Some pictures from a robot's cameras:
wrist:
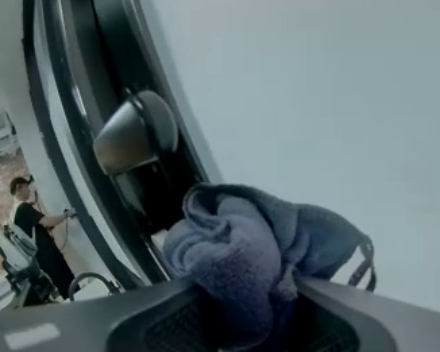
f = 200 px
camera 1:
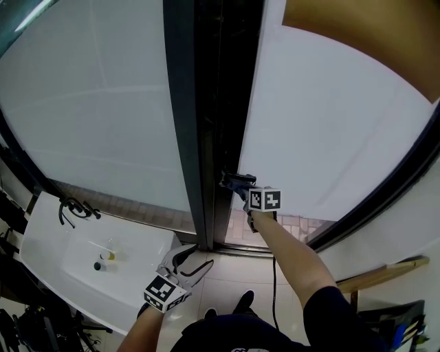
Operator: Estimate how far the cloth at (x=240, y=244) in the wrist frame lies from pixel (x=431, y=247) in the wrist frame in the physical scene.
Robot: 0.105 m
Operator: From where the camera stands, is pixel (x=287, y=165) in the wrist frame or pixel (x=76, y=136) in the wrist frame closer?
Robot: pixel (x=287, y=165) in the wrist frame
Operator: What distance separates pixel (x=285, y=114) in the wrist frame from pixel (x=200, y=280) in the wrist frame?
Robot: 0.094 m
